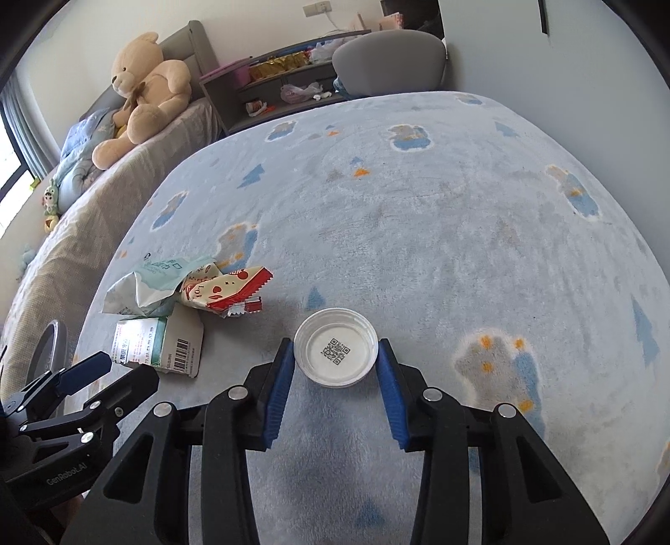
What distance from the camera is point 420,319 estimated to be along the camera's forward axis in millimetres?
139

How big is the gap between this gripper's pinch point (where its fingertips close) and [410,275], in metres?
0.067

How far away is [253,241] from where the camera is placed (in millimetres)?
214

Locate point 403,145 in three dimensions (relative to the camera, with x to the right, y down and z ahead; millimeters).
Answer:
(78, -156, 259)

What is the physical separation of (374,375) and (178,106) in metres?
1.536

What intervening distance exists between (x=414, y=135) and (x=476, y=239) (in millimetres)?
187

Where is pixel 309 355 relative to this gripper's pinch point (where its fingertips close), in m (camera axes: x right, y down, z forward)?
(-0.014, 0.001, -0.003)

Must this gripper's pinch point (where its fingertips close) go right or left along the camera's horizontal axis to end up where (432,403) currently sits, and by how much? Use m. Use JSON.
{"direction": "right", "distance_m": 0.029}

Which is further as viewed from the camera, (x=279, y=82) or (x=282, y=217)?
(x=279, y=82)

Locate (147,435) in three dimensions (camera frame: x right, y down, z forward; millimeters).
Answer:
(-54, 44, 48)

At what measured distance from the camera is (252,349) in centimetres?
15.2

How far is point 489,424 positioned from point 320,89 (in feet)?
4.266

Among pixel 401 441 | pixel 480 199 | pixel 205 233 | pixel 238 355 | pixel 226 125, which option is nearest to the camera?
pixel 401 441

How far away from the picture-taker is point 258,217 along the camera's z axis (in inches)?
9.20

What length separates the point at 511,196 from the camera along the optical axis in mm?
177

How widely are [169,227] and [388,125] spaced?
323 millimetres

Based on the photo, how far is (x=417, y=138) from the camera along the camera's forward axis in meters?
0.265

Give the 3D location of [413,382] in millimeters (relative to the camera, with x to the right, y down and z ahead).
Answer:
(28, 36, 83)

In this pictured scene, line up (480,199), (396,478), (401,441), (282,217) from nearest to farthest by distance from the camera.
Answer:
(401,441) < (396,478) < (480,199) < (282,217)

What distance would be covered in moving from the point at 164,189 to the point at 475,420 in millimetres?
535

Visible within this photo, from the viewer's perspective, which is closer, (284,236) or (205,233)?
(284,236)

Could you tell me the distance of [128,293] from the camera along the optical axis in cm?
15.0

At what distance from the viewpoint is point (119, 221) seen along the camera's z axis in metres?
0.619

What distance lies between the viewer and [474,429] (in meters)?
0.061

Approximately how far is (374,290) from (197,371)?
0.131 meters

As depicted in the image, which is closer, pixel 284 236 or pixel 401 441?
pixel 401 441

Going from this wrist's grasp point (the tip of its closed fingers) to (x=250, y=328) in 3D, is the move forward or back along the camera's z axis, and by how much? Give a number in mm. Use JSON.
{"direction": "forward", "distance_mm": 33}
